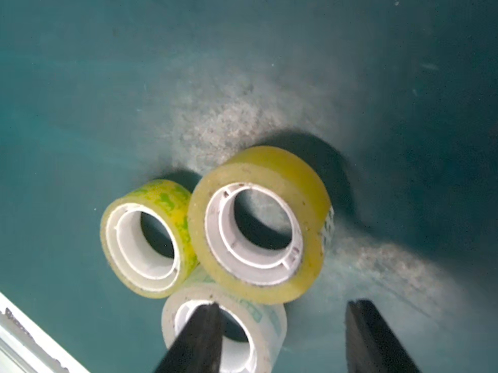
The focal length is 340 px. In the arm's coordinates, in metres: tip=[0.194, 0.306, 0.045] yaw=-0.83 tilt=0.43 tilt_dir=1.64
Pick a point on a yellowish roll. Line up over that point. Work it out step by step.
Yellowish roll: at (264, 275)
Where the gripper would land: (295, 292)
Offset right in the picture ~ -0.011 m
Offset up in the picture ~ 0.002 m
Picture right, in the arm's axes = (cos(yaw), sin(yaw)) = (cos(-0.83), sin(-0.83)) = (0.675, -0.738)
Picture up, in the arm's axes = (-sin(yaw), cos(yaw)) = (0.738, 0.675)
Move = offset right * picture right + offset up * picture up = -0.011 * (0.675, -0.738) + 0.002 * (0.738, 0.675) = (-0.006, 0.009) m
Goal = tip + move = (0.194, 0.306) + (-0.006, 0.009) = (0.188, 0.315) m
Distance to move = sqrt((-0.006)**2 + 0.009**2) = 0.011 m
Lined up before the move (within 0.02 m)? 0.011 < 0.02, so yes
